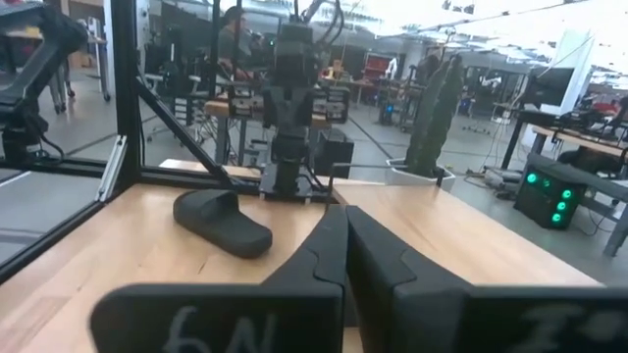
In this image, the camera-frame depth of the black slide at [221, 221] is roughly 0.58 meters.
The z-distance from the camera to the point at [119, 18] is 0.64 meters.
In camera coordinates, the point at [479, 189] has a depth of 3.67 meters.
